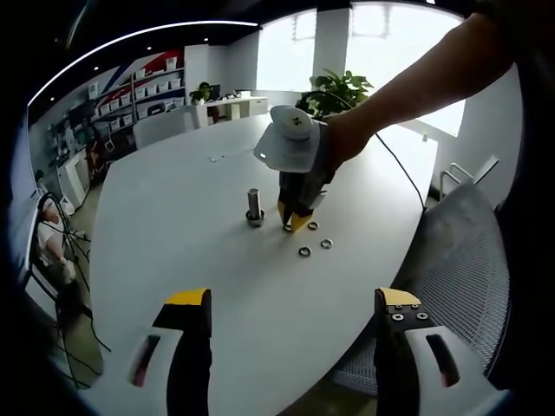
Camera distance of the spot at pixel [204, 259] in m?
0.265 meters.
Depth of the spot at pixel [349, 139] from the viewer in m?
Maybe 0.219 meters.
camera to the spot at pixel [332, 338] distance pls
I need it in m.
Maybe 0.182 meters.
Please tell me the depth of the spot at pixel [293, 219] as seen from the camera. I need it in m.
About 0.294 meters.
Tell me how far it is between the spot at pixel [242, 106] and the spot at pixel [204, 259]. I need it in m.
They're about 3.439 meters apart.
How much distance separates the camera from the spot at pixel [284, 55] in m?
About 2.679 meters from the camera.
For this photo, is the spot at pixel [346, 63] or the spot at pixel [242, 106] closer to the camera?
Going with the spot at pixel [346, 63].
